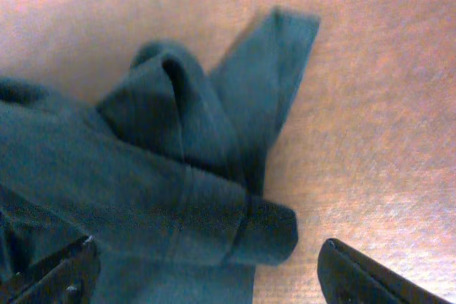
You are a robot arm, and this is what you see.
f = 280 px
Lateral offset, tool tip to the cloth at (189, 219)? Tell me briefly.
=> About 1.0 centimeters left, I think.
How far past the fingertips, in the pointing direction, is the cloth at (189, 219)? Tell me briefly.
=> Around 3.9 centimeters forward.
